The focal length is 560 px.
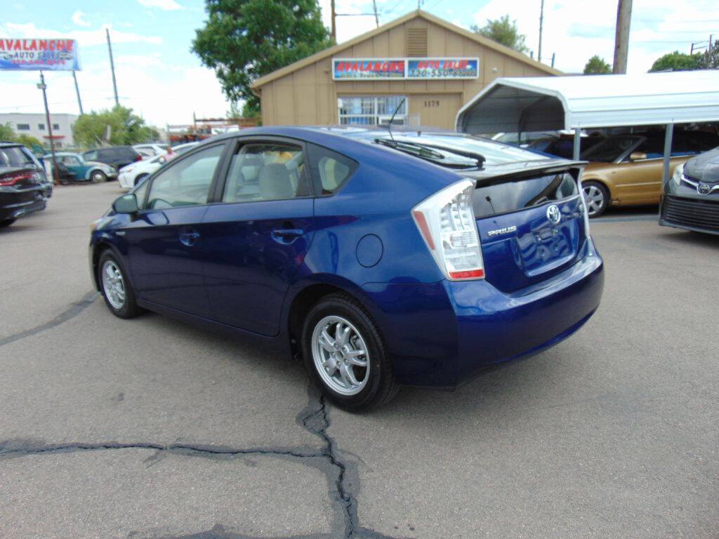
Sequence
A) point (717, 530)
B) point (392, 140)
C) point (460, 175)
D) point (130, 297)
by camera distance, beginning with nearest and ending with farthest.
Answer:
point (717, 530), point (460, 175), point (392, 140), point (130, 297)

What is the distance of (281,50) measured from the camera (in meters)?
26.7

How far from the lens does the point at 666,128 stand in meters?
9.16

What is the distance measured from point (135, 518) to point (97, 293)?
4113 mm

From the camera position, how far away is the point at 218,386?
3672 mm

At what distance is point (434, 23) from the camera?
57.3 feet

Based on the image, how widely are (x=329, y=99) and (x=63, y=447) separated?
1625 cm

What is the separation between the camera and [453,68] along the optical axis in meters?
17.8

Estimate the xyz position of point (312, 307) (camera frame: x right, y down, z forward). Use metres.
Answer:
(-0.27, 0.22, 3.27)

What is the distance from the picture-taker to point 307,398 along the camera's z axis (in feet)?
11.4

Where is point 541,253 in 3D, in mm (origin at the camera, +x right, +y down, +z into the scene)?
(980, -85, 3041)

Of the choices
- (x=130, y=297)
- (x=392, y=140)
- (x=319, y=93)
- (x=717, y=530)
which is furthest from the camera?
(x=319, y=93)

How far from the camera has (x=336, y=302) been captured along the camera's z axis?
3.06 metres

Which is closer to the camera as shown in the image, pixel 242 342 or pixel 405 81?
pixel 242 342

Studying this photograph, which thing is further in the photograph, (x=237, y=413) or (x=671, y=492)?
(x=237, y=413)

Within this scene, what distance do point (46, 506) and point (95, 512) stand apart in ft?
0.78

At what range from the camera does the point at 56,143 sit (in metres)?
72.6

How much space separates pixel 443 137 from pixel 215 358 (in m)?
2.27

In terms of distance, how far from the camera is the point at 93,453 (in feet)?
9.55

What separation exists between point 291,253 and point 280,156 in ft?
2.38

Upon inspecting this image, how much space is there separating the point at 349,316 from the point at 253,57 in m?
26.8

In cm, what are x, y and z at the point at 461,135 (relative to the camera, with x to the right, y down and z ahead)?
(74, -97, 407)

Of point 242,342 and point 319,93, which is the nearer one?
point 242,342
